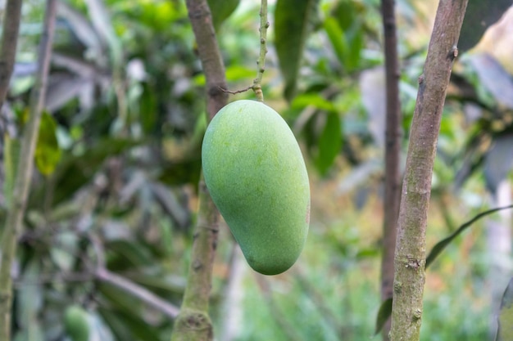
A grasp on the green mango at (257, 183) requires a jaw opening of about 0.072 m.
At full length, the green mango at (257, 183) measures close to 0.132 m.
